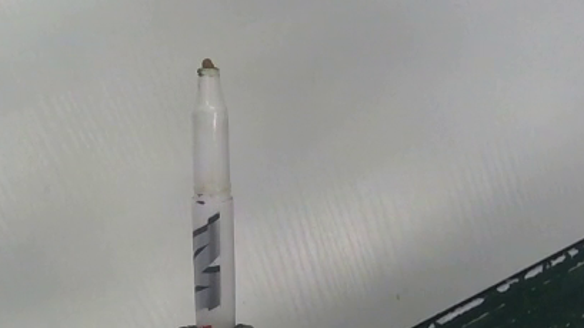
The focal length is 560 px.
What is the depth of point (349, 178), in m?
0.261
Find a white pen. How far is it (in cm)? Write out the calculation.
Position in the image: (212, 203)
Edge pixels: (195, 287), (235, 286)
Size in the image = sqrt((235 - 195)^2 + (287 - 286)^2) = 40 px
True size ≈ 1.0 cm
Distance = focal length * true size / size in the image = 560 * 1.0 / 40 = 14.0 cm
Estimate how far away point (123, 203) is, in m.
0.237
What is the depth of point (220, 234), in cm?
13.1
